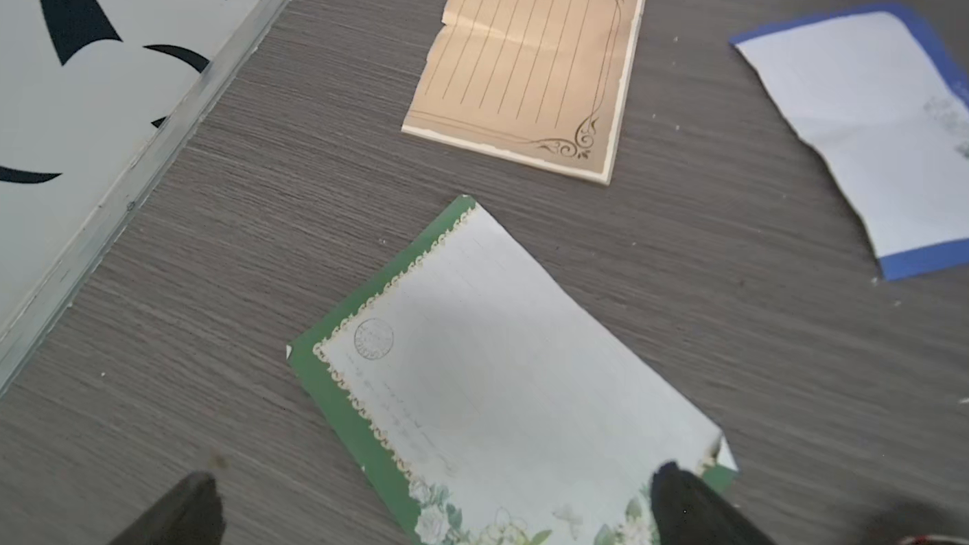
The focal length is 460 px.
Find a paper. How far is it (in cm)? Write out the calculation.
Location: (521, 93)
Opposite edges: (443, 27), (629, 74)
Span in the image = sqrt((629 - 443)**2 + (74 - 27)**2) = 192 px
Actual span ~ 12.8 cm
Depth = focal length * actual span / span in the image = 460 * 12.8 / 192 = 30.7 cm
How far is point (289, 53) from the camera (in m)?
0.320
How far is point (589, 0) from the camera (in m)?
0.330
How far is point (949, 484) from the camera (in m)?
0.188
